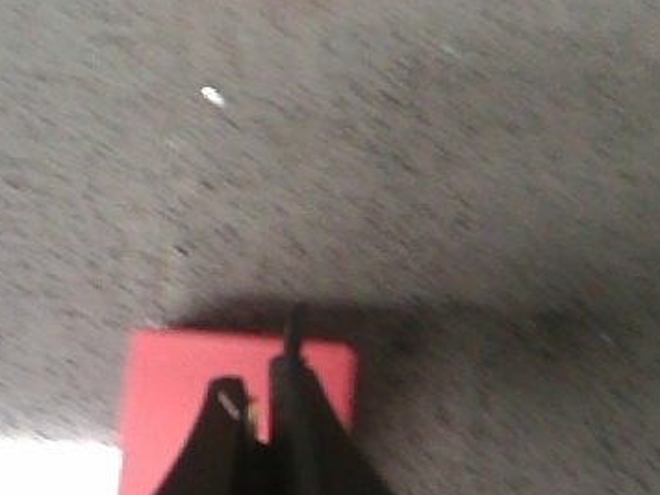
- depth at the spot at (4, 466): 12.1 inches
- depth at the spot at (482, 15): 12.7 inches
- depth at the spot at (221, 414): 4.0 inches
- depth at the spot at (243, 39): 12.6 inches
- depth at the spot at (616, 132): 12.6 inches
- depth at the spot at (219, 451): 3.7 inches
